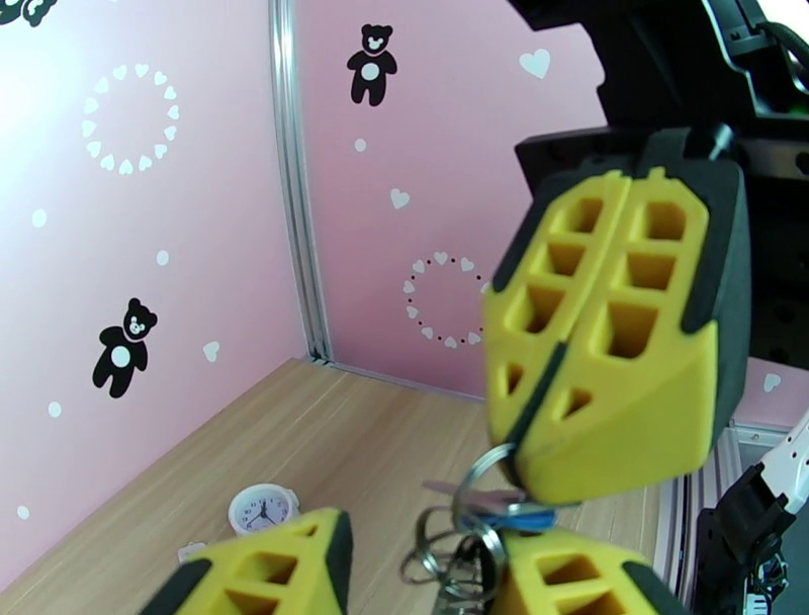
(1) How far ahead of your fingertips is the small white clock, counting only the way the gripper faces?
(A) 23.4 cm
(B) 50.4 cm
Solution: A
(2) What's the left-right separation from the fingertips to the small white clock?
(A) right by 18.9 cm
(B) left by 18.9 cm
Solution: B
